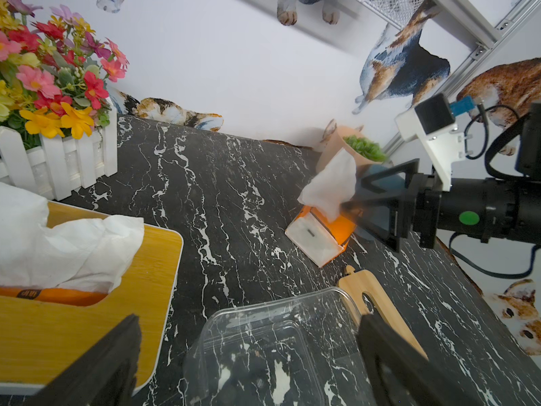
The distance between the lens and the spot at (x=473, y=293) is 62.7 cm.
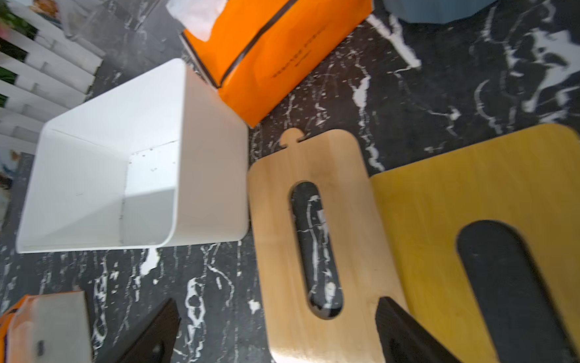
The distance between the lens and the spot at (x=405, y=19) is 19.8 cm.
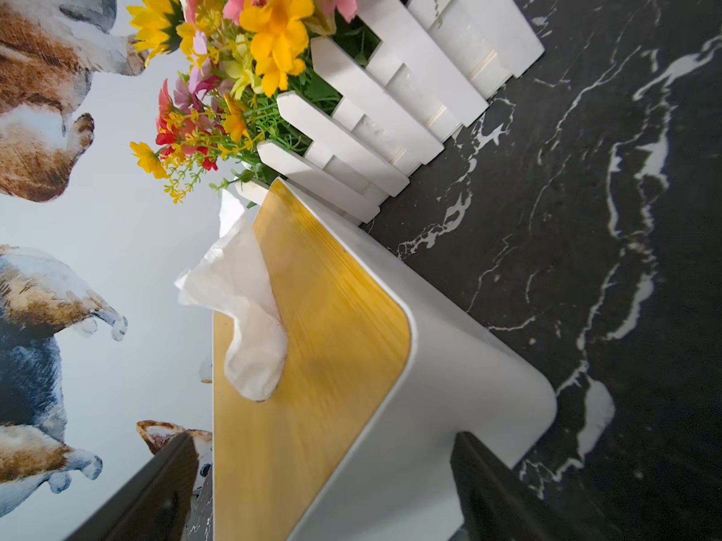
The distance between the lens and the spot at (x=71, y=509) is 37.0 cm.
